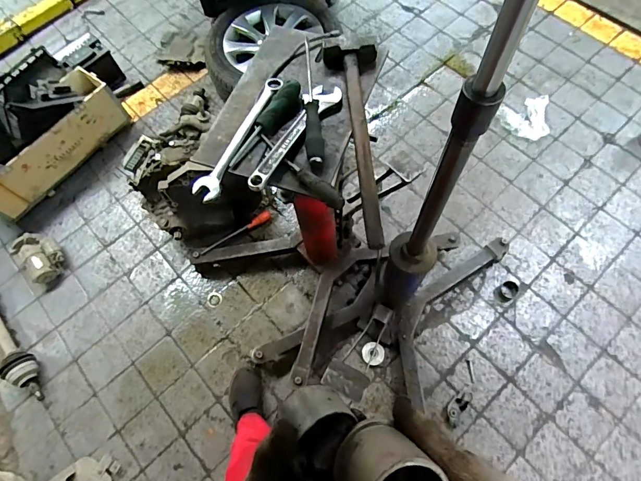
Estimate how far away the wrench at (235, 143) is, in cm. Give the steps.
Edges: (283, 84), (203, 197)
Actual span across the view ≈ 24.5 cm
Span in pixels = √((283 - 203)² + (197 - 84)²) = 138 px
Focal length ≈ 390 px
Distance = focal length · actual span / span in pixels = 390 · 24.5 / 138 = 69.2 cm
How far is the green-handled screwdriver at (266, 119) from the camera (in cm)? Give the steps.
Edges: (299, 83), (231, 169)
Actual span across the view ≈ 19.0 cm
Span in pixels = √((299 - 231)² + (169 - 83)²) = 110 px
Distance = focal length · actual span / span in pixels = 390 · 19.0 / 110 = 67.4 cm
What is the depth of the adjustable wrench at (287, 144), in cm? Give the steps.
Edges: (335, 86), (248, 186)
Actual span across the view ≈ 22.5 cm
Span in pixels = √((335 - 248)² + (186 - 86)²) = 133 px
Distance = focal length · actual span / span in pixels = 390 · 22.5 / 133 = 66.0 cm
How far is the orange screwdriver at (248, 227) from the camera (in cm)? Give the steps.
Edges: (196, 258), (271, 213)
Actual span across the view ≈ 33.3 cm
Span in pixels = √((271 - 196)² + (258 - 213)²) = 87 px
Distance = focal length · actual span / span in pixels = 390 · 33.3 / 87 = 149.3 cm
